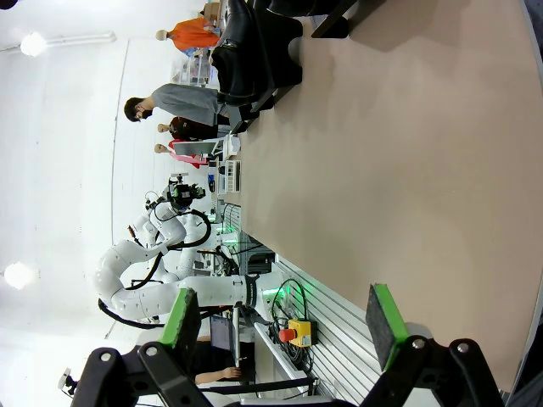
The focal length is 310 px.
(1) Judging from the image, how far is pixel <30, 203> from the stand at <277, 51>? Round it. Tell me briefly.
Solution: Around 5.4m, point to point.
(2) In this picture, how far from the camera is the stand at <277, 51>? Round it. Tell me briefly.
Solution: 0.6m from the camera.
(3) So how far away from us is pixel <176, 66> in this picture? Round it. Answer in a sentence.
Solution: The camera is 5.0m from pixel <176, 66>.
